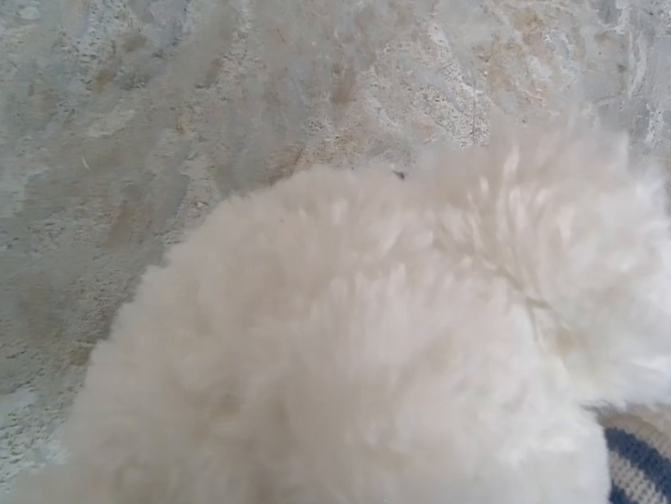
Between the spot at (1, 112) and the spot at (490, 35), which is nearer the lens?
spot at (1, 112)

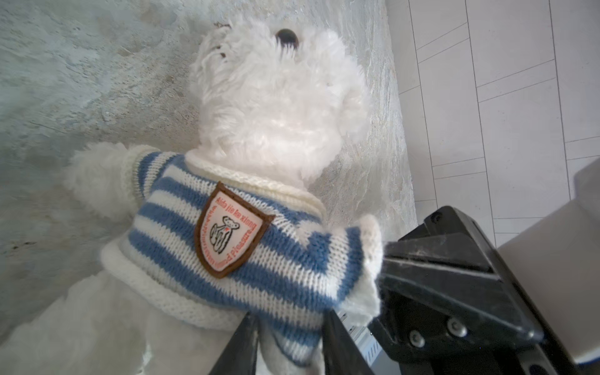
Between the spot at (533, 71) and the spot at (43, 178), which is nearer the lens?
spot at (43, 178)

